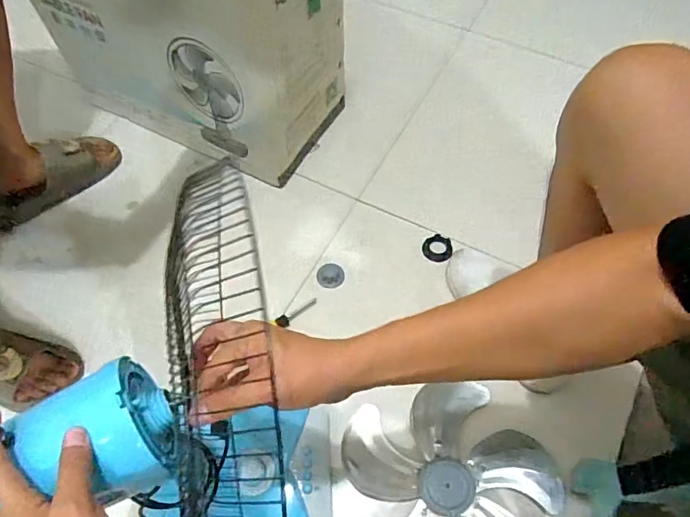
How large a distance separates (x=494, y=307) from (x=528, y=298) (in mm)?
25

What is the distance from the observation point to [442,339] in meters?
0.374

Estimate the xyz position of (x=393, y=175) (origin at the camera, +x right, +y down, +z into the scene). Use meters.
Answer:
(0.101, -0.171, 1.048)

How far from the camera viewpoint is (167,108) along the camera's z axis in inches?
40.58

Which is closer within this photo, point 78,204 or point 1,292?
point 1,292

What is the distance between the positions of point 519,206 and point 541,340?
696 millimetres

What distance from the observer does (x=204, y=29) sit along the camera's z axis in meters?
0.779

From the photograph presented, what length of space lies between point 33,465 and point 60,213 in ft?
2.612

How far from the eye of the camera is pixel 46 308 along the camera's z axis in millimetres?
877

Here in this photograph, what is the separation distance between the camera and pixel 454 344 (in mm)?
372

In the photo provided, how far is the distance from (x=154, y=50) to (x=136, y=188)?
0.284 meters

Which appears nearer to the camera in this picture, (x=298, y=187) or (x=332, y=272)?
(x=332, y=272)

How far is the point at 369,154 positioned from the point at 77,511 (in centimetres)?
92.5

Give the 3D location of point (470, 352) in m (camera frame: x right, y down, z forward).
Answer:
(0.096, 0.073, 0.371)

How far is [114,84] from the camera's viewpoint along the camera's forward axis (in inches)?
41.95

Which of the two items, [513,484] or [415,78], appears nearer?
[513,484]

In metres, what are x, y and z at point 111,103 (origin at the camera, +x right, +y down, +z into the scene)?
(-0.527, -0.345, 1.131)

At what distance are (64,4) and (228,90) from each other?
35.0 cm

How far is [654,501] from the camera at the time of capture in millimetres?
454

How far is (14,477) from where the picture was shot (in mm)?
330

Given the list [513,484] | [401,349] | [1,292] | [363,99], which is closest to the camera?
[401,349]

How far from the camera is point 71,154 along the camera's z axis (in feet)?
3.324

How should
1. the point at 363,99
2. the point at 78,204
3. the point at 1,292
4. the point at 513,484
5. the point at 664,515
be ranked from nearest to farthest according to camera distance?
the point at 664,515, the point at 513,484, the point at 1,292, the point at 78,204, the point at 363,99
